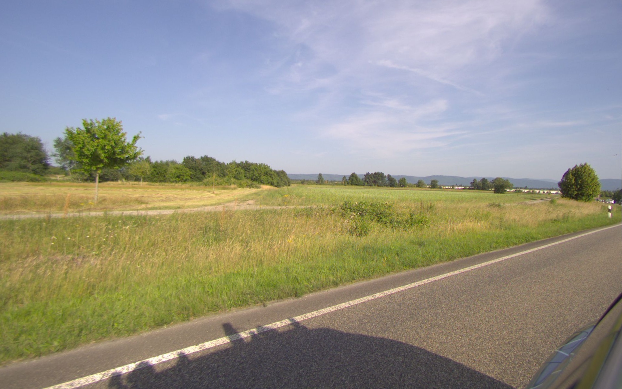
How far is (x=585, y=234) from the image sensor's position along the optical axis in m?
12.5

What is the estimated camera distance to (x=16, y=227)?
7691mm

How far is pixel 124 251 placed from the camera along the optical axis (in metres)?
7.24

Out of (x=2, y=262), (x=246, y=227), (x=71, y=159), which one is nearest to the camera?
(x=2, y=262)

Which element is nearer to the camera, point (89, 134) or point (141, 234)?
point (141, 234)

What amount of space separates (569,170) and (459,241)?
66349mm

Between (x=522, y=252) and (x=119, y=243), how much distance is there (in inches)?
410

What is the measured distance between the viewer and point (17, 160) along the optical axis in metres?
66.8

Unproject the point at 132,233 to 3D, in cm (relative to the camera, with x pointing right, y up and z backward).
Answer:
(-443, -106, -819)

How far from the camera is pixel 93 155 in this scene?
16889 millimetres

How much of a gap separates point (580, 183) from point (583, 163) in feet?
12.0

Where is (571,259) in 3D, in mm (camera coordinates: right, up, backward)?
(6230, -1552, -7567)

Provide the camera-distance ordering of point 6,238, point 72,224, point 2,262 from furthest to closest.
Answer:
point 72,224 → point 6,238 → point 2,262

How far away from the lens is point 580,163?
5841cm

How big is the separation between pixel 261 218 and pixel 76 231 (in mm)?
5564

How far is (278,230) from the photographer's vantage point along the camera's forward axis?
1109 centimetres

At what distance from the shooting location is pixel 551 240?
422 inches

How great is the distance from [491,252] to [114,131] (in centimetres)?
1764

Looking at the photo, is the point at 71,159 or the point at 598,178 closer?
the point at 71,159

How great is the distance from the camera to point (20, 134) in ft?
227

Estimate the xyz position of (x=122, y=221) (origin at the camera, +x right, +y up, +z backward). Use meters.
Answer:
(-5.34, -0.87, -9.34)

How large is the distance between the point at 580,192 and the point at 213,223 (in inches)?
2745
